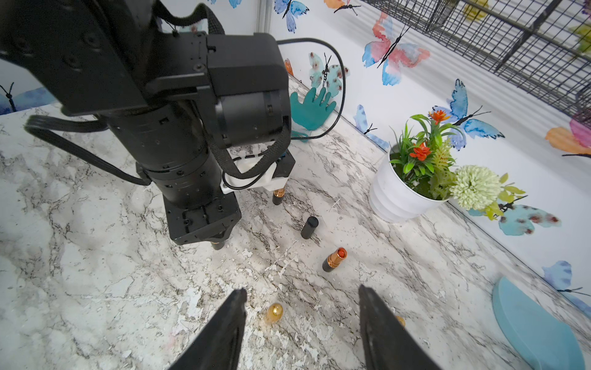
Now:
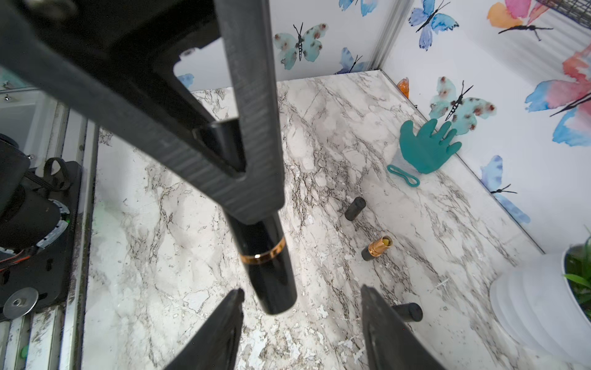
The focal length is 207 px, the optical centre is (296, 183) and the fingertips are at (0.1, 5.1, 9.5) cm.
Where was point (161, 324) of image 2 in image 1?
[83, 322]
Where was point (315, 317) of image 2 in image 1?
[241, 259]
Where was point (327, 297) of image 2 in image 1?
[249, 241]
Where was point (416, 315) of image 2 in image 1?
[314, 223]
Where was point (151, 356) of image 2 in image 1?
[79, 352]
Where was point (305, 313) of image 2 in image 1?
[232, 259]
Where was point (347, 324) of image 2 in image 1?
[269, 254]
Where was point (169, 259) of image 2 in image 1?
[77, 265]
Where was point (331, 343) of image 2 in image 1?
[259, 271]
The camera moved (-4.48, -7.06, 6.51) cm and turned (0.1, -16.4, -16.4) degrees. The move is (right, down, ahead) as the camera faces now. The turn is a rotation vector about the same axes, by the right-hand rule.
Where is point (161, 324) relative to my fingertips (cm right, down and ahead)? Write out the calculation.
In image 1: (83, 322)
Lens distortion: small
With the camera's turn undone = (83, 322) rotated by (-0.1, 16.4, 16.4) degrees = (157, 248)
Parallax in y = 248 - 324 = -76 px
Pixels from centre = 248 - 183 = 65 px
Depth = (focal length × move down - pixels from centre × move ahead) / parallax = (207 × (-7.06) - 65 × 6.51) / (-76) = (-1461.42 - 423.15) / (-76) = -1884.57 / (-76) = 24.8 cm
Right of the camera ≈ -16.4 cm
Down from the camera ≈ 15.8 cm
Offset = (right, down, depth) - fingertips = (-16.4, 15.8, 24.8) - (0.1, 5.1, 9.5) = (-16.5, 10.7, 15.3) cm
Between the fingers? no
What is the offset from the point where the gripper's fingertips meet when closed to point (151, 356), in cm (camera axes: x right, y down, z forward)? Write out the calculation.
In image 1: (79, 352)
Lens distortion: small
With the camera's turn undone = (79, 352) rotated by (-0.1, 16.4, 16.4) degrees = (149, 269)
Parallax in y = 269 - 356 = -87 px
Pixels from centre = 269 - 183 = 86 px
Depth = (focal length × move down - pixels from centre × move ahead) / parallax = (207 × (-7.06) - 86 × 6.51) / (-87) = (-1461.42 - 559.86) / (-87) = -2021.28 / (-87) = 23.2 cm
Right of the camera ≈ -16.4 cm
Down from the camera ≈ 18.1 cm
Offset = (right, down, depth) - fingertips = (-16.4, 18.1, 23.2) - (0.1, 5.1, 9.5) = (-16.5, 13.0, 13.7) cm
Between the fingers? no
